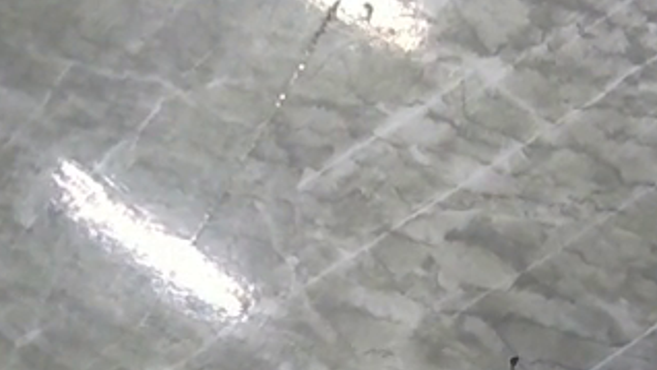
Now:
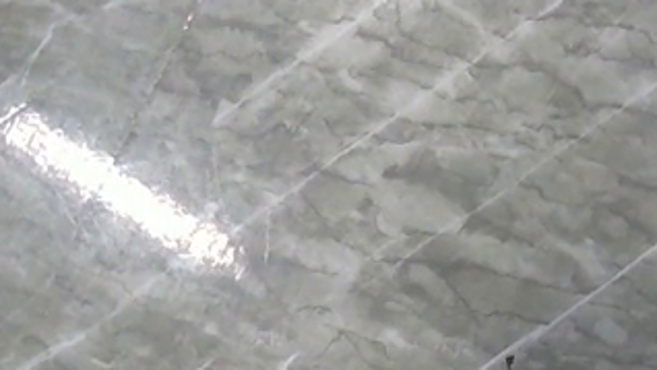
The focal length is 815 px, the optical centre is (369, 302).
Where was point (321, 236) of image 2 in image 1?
[388, 289]
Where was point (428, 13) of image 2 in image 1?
[489, 100]
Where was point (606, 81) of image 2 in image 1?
[641, 163]
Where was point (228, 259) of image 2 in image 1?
[304, 306]
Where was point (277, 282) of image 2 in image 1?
[347, 327]
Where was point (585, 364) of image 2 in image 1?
out of view
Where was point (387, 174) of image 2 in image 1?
[448, 237]
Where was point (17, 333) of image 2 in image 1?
[110, 366]
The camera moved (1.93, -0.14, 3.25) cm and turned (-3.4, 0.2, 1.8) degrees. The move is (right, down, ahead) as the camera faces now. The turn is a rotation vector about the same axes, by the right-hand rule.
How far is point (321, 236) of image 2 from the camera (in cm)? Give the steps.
Same point in image 1: (388, 289)
Lens distortion: small
With the camera's turn undone = (388, 289) rotated by (3.4, -0.2, -1.8) degrees = (384, 240)
Disparity in x = 384 - 321 = 63 px
Pixels from centre = 384 - 369 = 15 px
Depth = (focal length · move right - pixels from centre · move ahead) / disparity = (815 · 1.93 - 15 · 3.25) / 63 = (1572.95 - 48.75) / 63 = 1524.2 / 63 = 24.2 cm
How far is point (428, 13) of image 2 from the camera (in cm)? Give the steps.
Same point in image 1: (489, 100)
Lens distortion: small
With the camera's turn undone = (489, 100) rotated by (3.4, -0.2, -1.8) degrees = (481, 44)
Disparity in x = 481 - 428 = 53 px
Pixels from centre = 481 - 369 = 112 px
Depth = (focal length · move right - pixels from centre · move ahead) / disparity = (815 · 1.93 - 112 · 3.25) / 53 = (1572.95 - 364) / 53 = 1208.95 / 53 = 22.8 cm
